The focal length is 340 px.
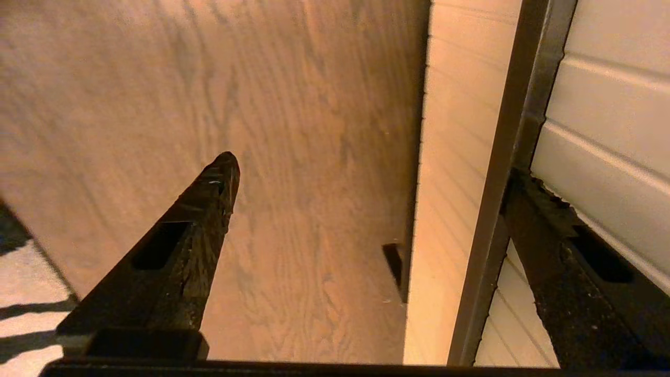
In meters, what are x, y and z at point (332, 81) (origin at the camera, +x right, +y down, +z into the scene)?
(-0.005, -0.113, 0.349)

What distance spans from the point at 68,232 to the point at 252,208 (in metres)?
0.215

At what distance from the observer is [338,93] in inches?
14.05

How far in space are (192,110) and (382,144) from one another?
0.691ft

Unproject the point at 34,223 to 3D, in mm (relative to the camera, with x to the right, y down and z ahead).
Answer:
(-346, 39, 381)

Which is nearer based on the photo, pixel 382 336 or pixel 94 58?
pixel 94 58

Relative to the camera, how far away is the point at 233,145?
369 millimetres

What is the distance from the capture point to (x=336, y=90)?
0.355 m

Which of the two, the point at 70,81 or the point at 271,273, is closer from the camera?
the point at 70,81

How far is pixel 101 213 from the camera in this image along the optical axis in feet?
1.272

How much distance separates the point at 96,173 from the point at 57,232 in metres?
0.101

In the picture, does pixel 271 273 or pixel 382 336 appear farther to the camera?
pixel 382 336

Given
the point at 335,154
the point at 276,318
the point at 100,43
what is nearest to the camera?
the point at 100,43

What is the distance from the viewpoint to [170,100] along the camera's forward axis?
1.094 ft

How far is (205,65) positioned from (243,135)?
0.256 ft

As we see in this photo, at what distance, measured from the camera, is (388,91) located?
366mm

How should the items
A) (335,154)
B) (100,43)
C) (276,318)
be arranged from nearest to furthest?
(100,43), (335,154), (276,318)

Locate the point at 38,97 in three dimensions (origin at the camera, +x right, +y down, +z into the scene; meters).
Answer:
(-0.281, -0.087, 0.314)

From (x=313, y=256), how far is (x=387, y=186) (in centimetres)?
14.3

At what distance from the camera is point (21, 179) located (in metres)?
0.352

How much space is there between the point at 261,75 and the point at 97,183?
0.721 ft

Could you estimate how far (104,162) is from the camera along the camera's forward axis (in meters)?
0.357

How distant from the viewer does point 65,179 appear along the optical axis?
0.360 m
